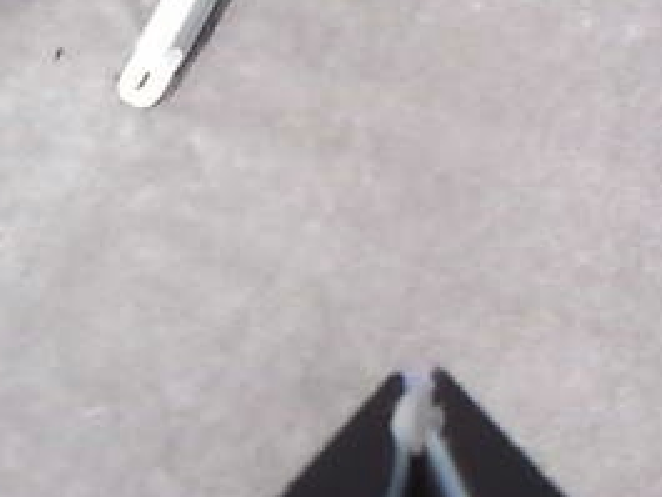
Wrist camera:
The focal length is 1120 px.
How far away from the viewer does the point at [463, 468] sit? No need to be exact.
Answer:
Around 10 cm
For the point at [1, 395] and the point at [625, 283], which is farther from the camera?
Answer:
The point at [1, 395]
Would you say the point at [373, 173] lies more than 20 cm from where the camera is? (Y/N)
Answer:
Y
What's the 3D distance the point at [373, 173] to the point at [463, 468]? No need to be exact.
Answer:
Around 26 cm
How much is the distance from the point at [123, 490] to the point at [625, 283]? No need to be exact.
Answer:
Around 17 cm
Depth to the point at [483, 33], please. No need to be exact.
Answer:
Around 36 cm
